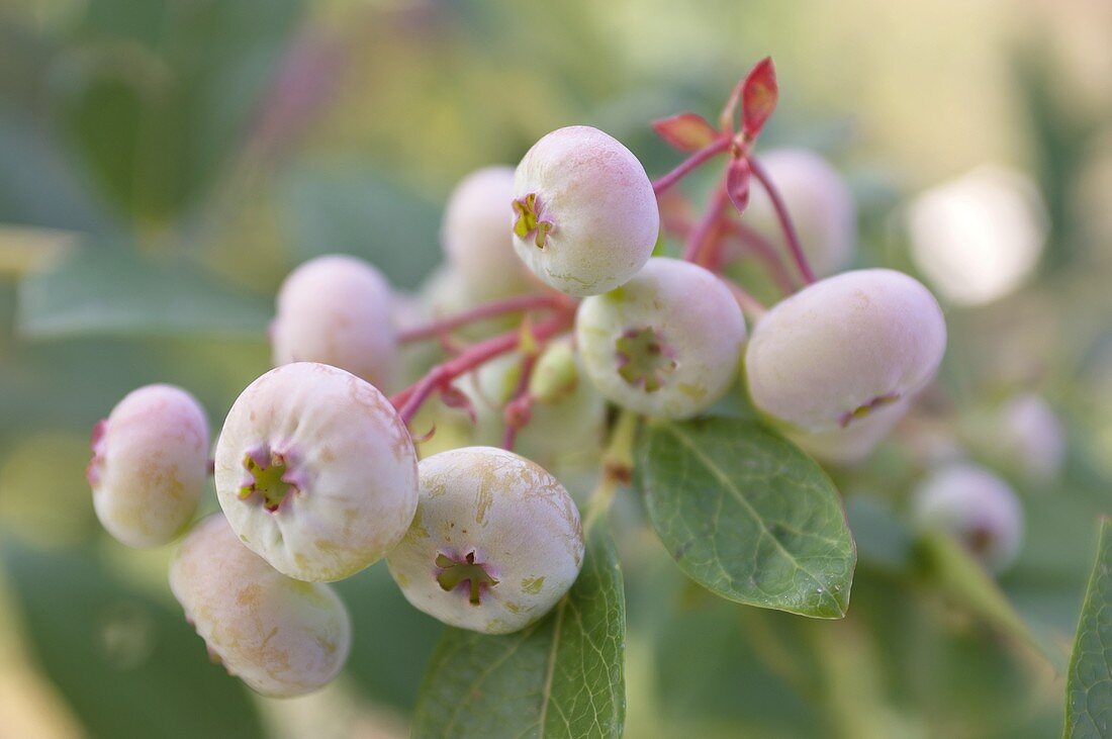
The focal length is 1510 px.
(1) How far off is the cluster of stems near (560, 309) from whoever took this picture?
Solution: 9.3 centimetres
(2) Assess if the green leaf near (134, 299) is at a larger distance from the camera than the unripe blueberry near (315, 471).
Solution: Yes
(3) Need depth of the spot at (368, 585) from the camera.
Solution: 13.2 centimetres
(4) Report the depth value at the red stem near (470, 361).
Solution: 8.8 centimetres
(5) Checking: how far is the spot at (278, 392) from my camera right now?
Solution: 7.5 centimetres
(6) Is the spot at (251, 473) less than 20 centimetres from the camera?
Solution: Yes
